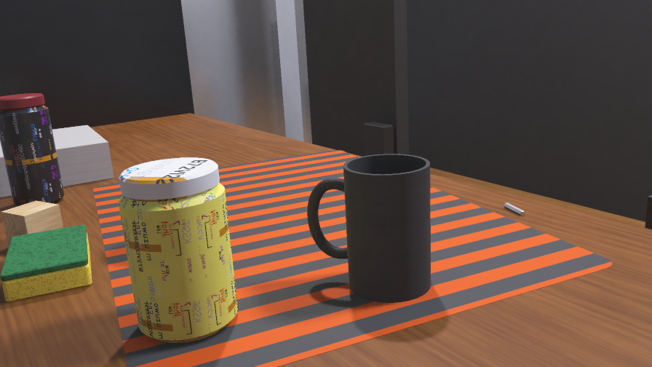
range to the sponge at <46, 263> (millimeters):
514
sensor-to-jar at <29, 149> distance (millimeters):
751
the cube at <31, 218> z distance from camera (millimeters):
611
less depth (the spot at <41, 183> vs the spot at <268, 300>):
spot at <268, 300>
